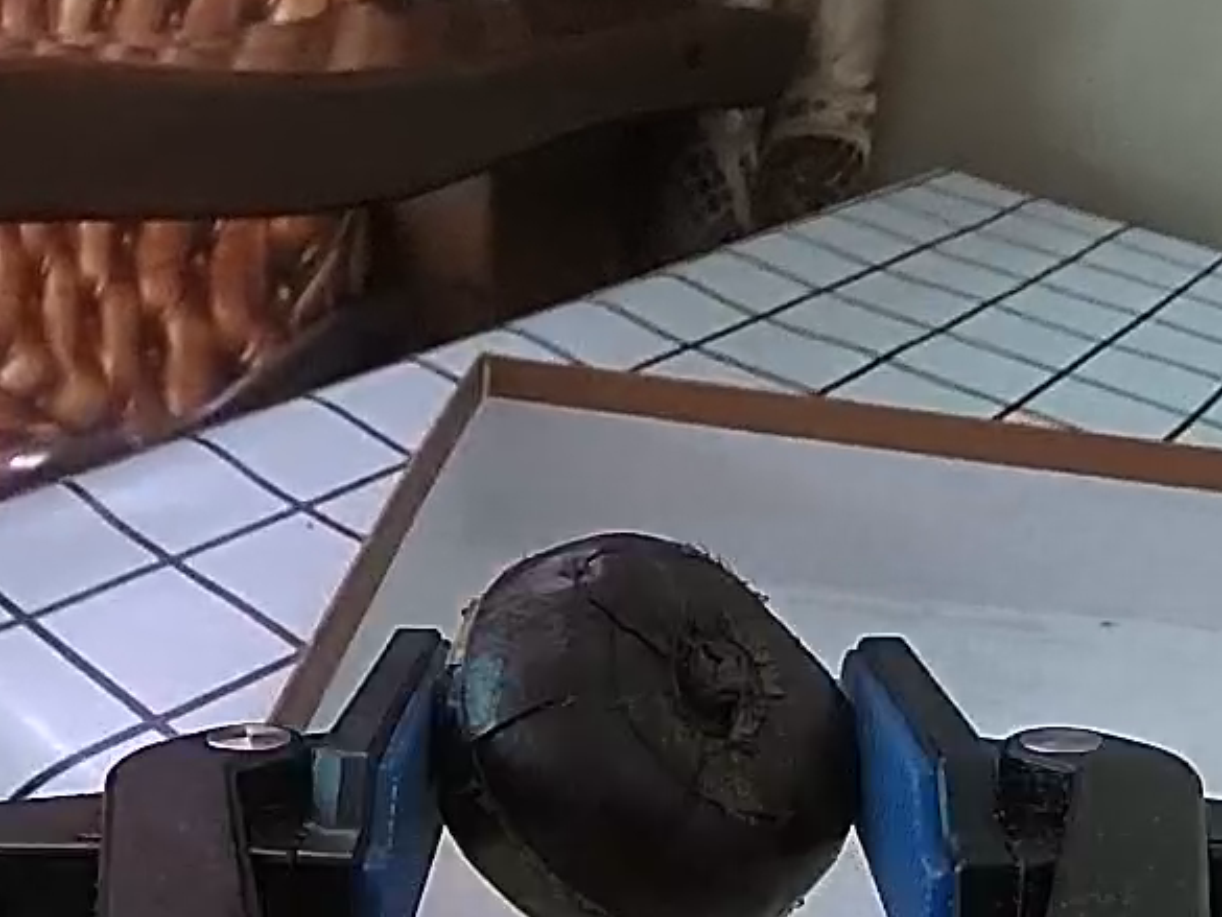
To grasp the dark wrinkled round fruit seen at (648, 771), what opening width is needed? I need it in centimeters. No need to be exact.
Somewhere near 4 centimeters.
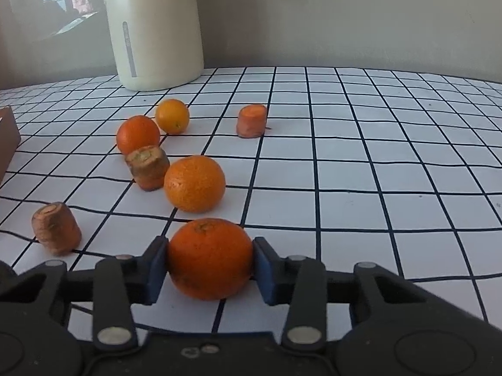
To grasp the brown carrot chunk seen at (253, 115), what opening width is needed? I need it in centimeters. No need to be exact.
Somewhere near 3 centimeters.
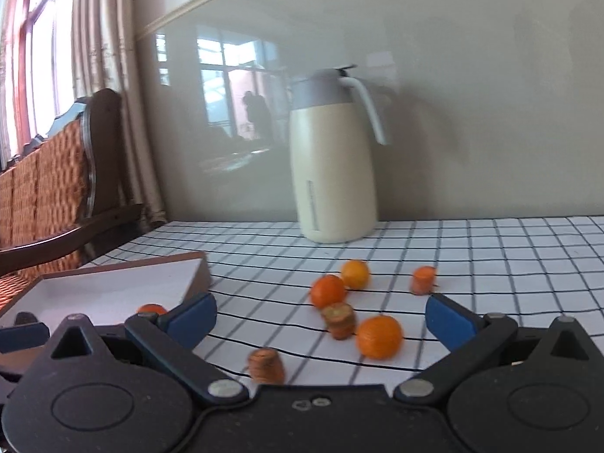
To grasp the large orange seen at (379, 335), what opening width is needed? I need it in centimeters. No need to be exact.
Somewhere near 4 centimeters.
